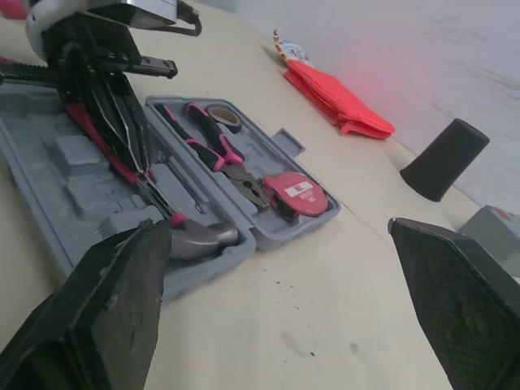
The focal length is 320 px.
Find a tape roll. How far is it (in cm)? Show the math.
Position in the image: (221, 113)
Edge pixels: (208, 104), (240, 127)
Size in the image = sqrt((240 - 208)**2 + (127 - 104)**2) = 39 px
Real size ~ 4.6 cm
Depth = focal length * real size / size in the image = 320 * 4.6 / 39 = 37.7 cm
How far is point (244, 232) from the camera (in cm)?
22.5
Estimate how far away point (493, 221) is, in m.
0.46
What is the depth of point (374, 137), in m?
0.63
